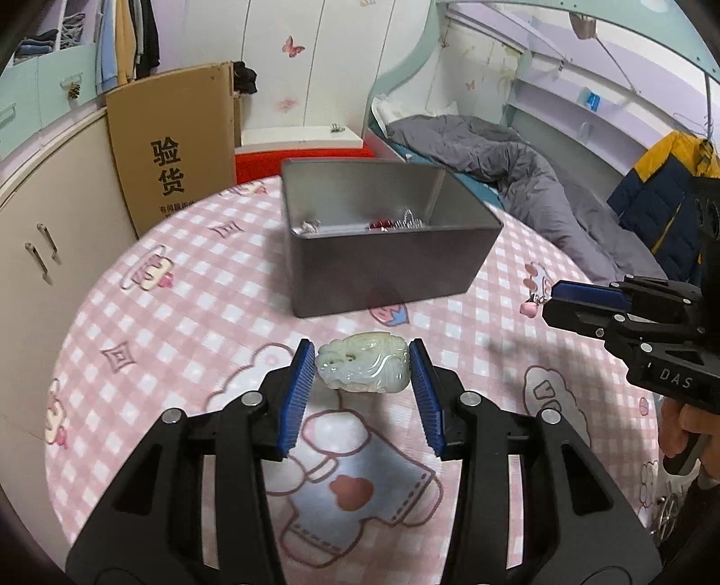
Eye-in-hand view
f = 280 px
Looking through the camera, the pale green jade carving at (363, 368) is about 4.6 inches away.
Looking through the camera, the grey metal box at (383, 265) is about 6.2 inches away.
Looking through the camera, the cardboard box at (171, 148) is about 27.3 inches away.
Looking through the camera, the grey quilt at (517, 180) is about 38.2 inches away.
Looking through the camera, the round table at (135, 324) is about 5.7 inches away.
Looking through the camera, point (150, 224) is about 33.2 inches away.
